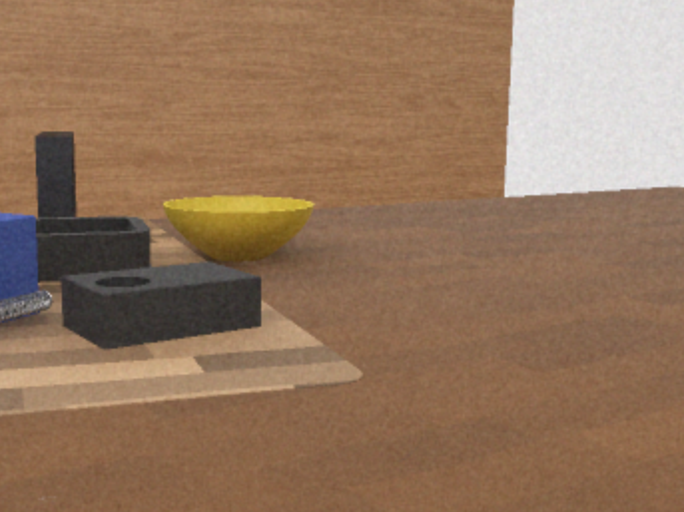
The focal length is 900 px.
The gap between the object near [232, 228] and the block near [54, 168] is 65 mm.
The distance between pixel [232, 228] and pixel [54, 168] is 133 mm.
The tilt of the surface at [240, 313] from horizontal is 90°.
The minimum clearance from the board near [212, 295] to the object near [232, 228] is 87 mm.
